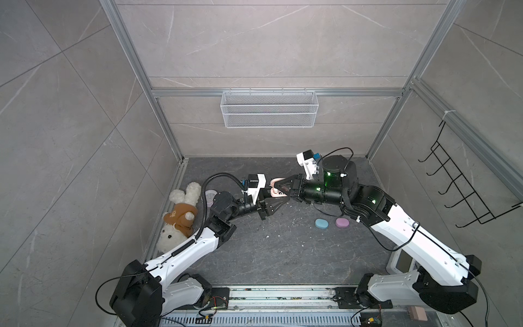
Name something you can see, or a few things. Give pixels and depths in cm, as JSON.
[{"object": "slotted cable duct rail", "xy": [283, 306], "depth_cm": 74.1}, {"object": "pink block beside rail", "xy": [416, 313], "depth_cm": 70.1}]
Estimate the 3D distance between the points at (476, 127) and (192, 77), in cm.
108.4
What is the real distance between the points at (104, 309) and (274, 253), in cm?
58.4
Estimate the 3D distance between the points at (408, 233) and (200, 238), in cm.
48.9
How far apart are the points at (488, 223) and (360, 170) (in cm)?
62.4
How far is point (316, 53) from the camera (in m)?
0.816
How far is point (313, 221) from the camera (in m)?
0.943
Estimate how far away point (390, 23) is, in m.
0.755
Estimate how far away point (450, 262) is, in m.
0.391
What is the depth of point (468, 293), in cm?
36.4
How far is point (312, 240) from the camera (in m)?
0.900
